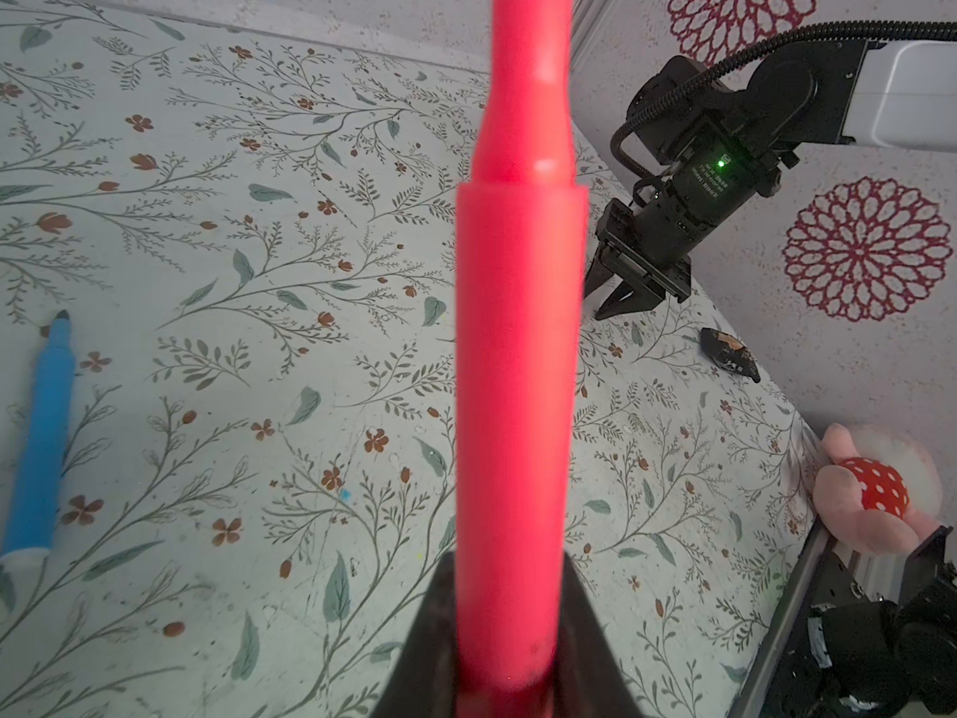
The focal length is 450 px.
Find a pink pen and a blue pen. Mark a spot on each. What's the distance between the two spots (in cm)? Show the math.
Pink pen: pixel (521, 202), depth ≈ 5.1 cm
Blue pen: pixel (33, 510), depth ≈ 19.9 cm
Gap across the image ≈ 23.1 cm
Depth gap = 19.9 - 5.1 = 14.8 cm
Straight-line distance = √(gap across the image² + depth gap²) = √(23.1² + 14.8²) = 27.4 cm
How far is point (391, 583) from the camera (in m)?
0.263
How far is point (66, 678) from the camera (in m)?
0.186
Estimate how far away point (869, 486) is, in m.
0.475
